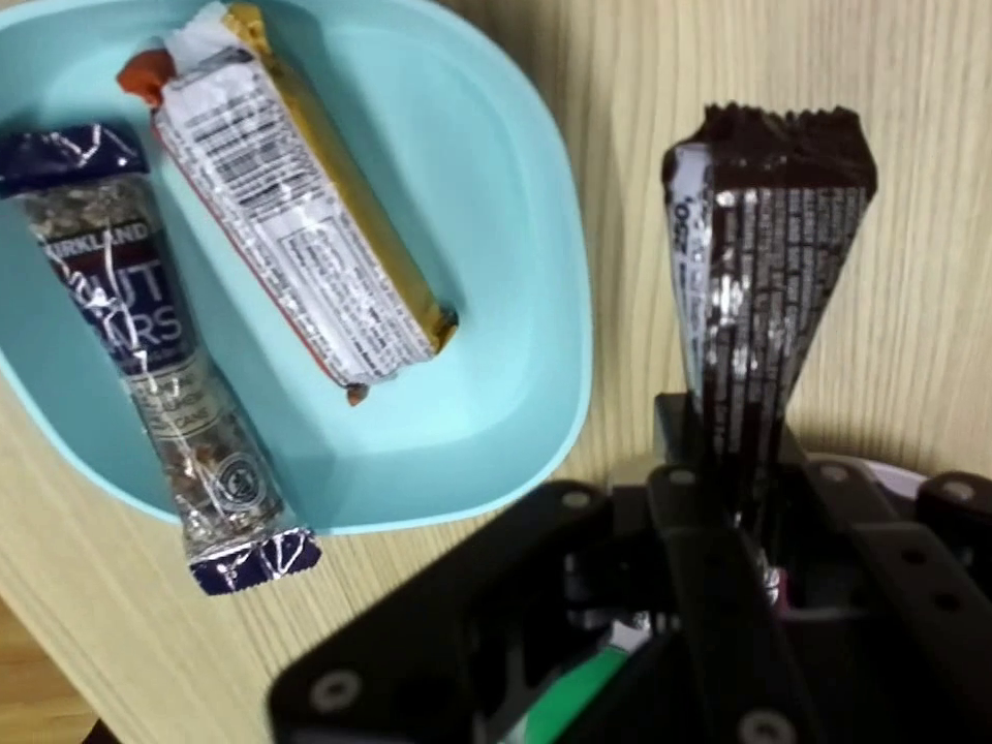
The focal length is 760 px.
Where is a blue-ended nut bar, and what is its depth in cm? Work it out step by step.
Location: (154, 321)
Edge pixels: (41, 132), (283, 575)
Apparent size = √((283 − 41)² + (575 − 132)²) = 505 px
Physical size ≈ 16.5 cm
Distance from the camera = focal length × physical size ÷ apparent size = 760 × 16.5 ÷ 505 = 24.8 cm
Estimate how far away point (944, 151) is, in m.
0.246
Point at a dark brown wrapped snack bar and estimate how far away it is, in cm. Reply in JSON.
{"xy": [768, 247], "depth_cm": 11.7}
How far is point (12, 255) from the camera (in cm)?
23.9
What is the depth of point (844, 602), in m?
0.105
